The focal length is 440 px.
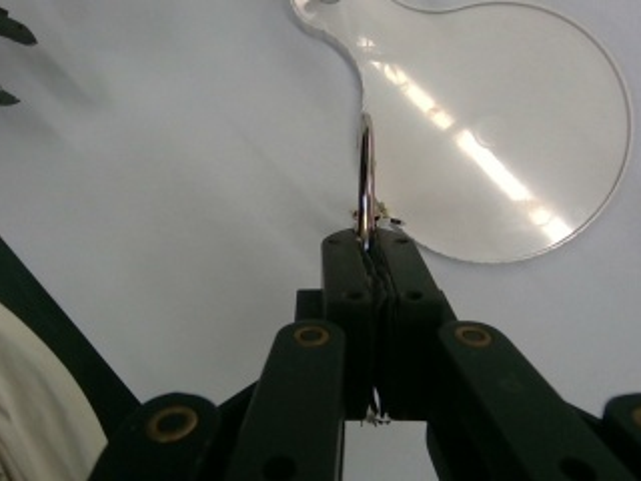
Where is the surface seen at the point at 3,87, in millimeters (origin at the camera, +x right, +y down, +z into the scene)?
(-256, -124, 352)

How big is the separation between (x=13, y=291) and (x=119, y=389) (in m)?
0.146

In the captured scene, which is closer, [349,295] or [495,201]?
[349,295]

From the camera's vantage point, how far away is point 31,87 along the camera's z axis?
0.348 m

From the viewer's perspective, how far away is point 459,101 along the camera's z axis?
0.936ft

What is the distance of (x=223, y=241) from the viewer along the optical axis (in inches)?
12.78

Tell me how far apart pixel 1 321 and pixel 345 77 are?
1.327 feet

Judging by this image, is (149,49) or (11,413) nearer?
(149,49)

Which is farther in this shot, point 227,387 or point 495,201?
point 227,387

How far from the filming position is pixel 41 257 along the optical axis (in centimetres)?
35.1

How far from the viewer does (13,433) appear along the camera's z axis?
0.393 m

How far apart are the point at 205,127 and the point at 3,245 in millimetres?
272

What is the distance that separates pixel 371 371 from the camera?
0.083 meters

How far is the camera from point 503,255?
0.913 feet

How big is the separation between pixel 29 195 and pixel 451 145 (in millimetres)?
328

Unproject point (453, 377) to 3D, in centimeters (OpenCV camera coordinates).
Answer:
(2.1, 2.2, 6.8)

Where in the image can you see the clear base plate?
[527, 131]

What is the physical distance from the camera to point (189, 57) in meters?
0.325
